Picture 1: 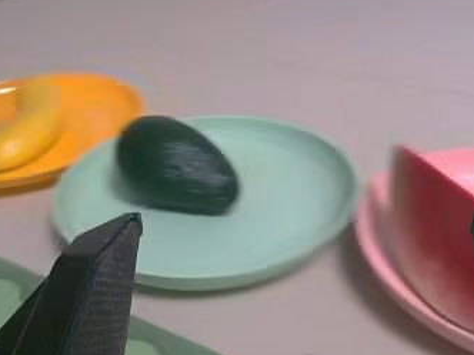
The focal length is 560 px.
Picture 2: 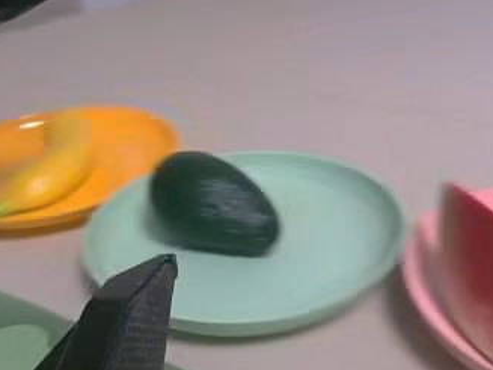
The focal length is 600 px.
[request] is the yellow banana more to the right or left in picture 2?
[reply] Left
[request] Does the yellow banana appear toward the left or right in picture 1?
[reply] Left
